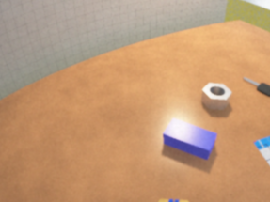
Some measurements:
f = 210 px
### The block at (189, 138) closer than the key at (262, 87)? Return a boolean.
true

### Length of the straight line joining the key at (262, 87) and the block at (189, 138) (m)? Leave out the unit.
0.159

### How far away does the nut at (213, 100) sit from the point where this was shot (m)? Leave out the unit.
0.230

